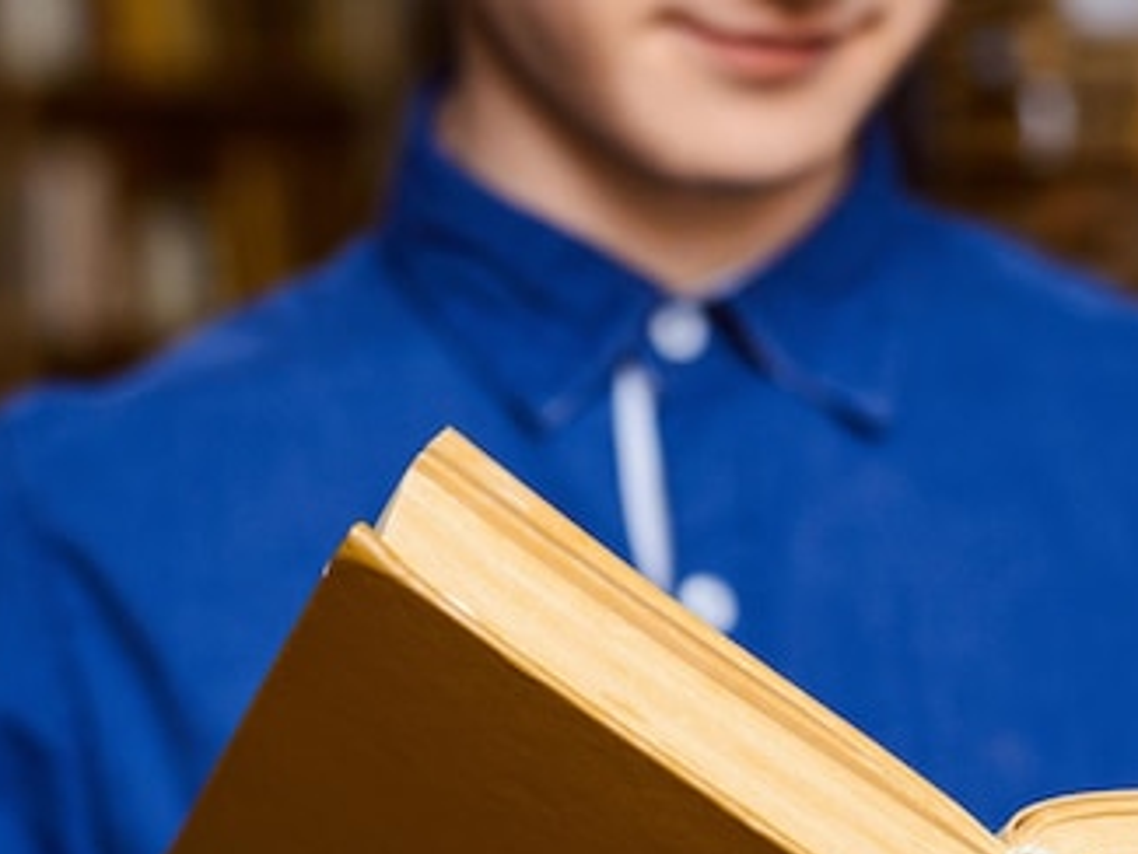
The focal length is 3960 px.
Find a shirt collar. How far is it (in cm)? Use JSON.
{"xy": [604, 306], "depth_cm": 95.4}
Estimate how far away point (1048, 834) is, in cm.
68.7
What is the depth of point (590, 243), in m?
0.963
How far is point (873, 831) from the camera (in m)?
0.686
